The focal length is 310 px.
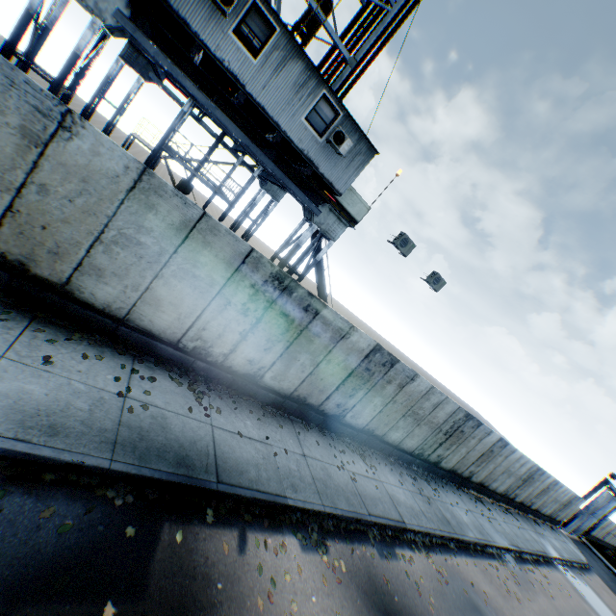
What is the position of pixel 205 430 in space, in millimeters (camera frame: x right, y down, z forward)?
(-2148, 2571, 6453)

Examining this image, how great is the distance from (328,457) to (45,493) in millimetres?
6884

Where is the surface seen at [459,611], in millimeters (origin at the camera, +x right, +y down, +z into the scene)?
(3920, 7853, 7965)

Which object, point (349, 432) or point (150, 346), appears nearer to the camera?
point (150, 346)

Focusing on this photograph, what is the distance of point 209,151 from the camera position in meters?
14.4

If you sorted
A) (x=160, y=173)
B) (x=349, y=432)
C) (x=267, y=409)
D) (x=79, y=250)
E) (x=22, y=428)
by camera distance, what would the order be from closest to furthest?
1. (x=22, y=428)
2. (x=79, y=250)
3. (x=267, y=409)
4. (x=349, y=432)
5. (x=160, y=173)

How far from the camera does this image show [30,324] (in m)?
5.50

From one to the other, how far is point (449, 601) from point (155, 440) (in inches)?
343

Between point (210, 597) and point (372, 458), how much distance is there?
318 inches

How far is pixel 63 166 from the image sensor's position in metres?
5.07

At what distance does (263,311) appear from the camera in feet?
24.9

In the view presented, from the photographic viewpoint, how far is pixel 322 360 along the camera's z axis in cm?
899

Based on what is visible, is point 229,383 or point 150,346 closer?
point 150,346

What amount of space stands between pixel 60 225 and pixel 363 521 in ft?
31.0

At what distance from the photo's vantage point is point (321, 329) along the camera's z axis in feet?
27.7

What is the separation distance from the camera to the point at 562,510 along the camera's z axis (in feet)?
85.9

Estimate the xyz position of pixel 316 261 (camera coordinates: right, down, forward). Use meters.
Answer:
(0.35, -1.98, 13.05)

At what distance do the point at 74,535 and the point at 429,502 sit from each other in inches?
465

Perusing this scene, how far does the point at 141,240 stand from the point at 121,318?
178cm

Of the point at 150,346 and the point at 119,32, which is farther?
the point at 119,32

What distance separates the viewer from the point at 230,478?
5.89 m

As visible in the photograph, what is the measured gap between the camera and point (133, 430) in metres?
5.25

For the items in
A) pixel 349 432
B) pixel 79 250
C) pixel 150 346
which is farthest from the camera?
pixel 349 432
